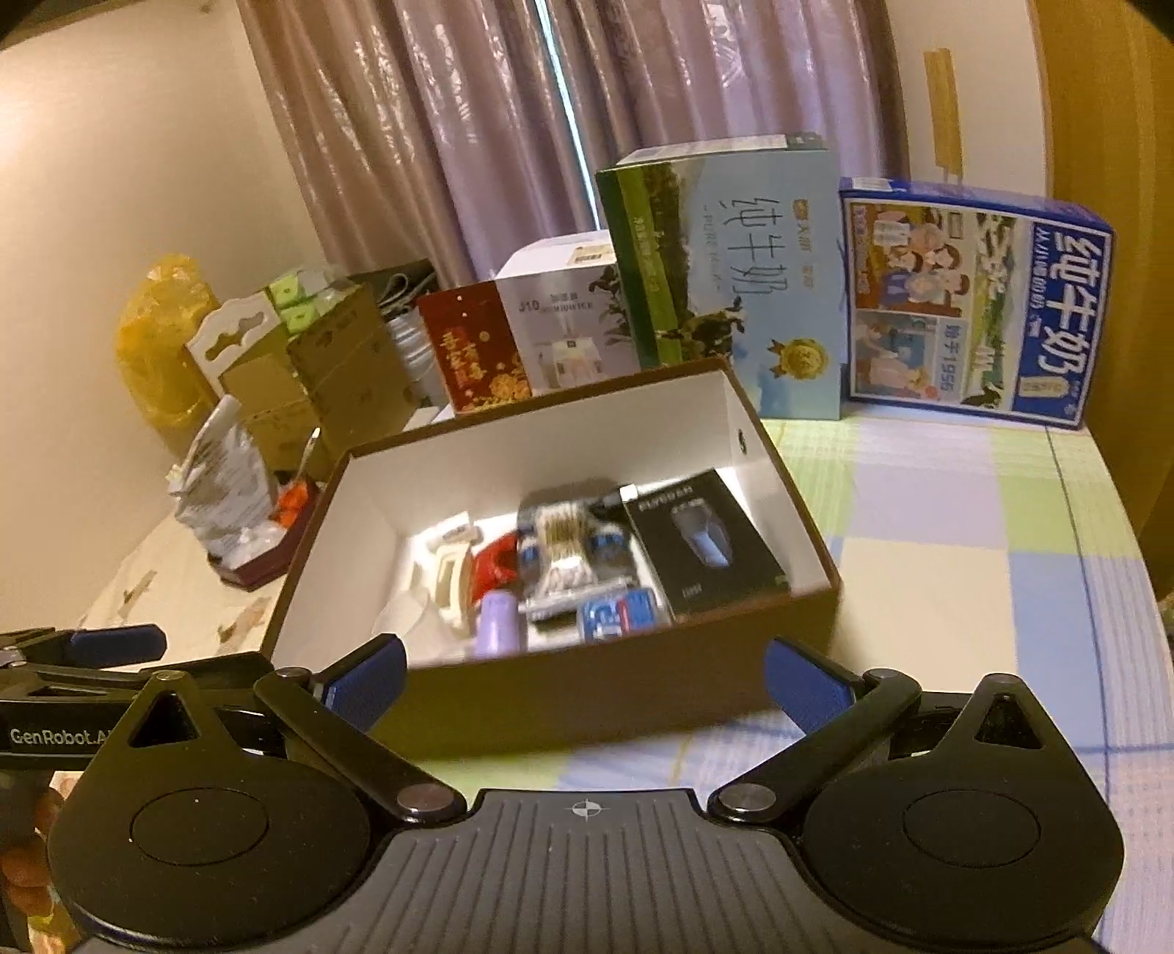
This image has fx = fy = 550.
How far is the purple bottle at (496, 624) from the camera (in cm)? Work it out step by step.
Actual size: about 3.6 cm
Endpoints: (476, 624), (524, 624)
Apparent size = 524 - 476 = 48 px
Depth = focal length * actual size / apparent size = 550 * 3.6 / 48 = 41.2 cm
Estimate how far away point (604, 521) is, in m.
0.446
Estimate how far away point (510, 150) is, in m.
1.263
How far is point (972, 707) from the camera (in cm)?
6.7
